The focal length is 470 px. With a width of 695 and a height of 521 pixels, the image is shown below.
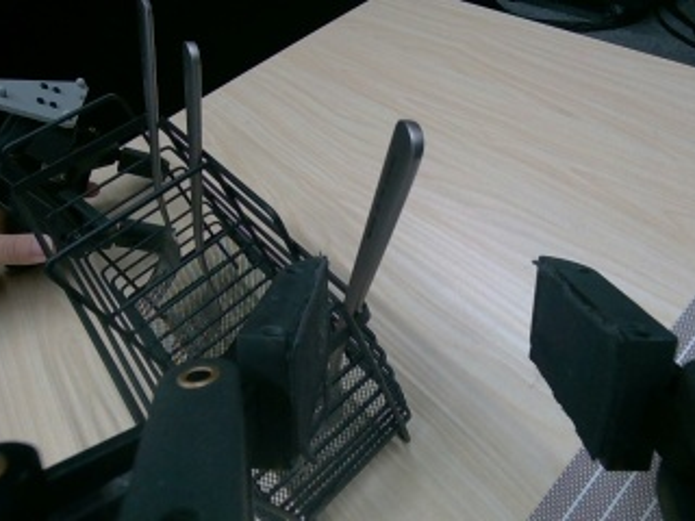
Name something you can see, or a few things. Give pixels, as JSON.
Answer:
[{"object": "basket", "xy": [146, 283]}]

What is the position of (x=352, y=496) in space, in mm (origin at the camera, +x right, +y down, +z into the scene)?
(3, 124, 248)

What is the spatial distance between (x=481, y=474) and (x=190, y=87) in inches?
8.80

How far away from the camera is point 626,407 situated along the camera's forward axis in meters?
0.068

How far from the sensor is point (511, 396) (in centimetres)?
25.7

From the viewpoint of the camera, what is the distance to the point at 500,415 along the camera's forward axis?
252 mm

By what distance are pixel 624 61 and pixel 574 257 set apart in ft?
0.787

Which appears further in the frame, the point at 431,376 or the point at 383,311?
the point at 383,311

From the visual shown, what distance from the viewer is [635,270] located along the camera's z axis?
284mm

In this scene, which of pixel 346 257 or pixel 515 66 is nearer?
pixel 346 257

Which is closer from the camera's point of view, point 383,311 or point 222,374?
point 222,374

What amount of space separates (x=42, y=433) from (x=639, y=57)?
0.564 meters

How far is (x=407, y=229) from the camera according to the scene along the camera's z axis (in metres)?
0.352

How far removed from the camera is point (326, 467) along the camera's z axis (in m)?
0.238

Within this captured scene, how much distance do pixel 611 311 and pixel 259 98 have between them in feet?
1.636

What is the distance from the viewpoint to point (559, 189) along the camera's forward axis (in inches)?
13.37

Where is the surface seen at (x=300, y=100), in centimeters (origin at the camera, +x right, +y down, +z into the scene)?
(-4.7, -16.6, 49.6)

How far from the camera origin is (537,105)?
404mm
